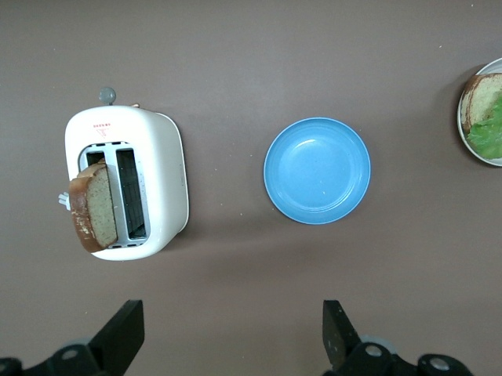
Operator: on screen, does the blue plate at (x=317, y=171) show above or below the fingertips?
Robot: above
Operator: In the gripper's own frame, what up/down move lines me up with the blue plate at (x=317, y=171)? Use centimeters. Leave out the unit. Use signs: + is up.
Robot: 6.4
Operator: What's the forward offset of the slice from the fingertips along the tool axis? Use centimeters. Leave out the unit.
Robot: 20.3
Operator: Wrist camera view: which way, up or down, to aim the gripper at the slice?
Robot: up
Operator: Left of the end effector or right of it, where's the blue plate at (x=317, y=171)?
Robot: right
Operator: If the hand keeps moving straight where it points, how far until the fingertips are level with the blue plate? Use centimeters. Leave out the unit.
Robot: 42.3
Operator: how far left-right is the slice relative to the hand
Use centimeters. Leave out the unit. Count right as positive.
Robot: -18.7
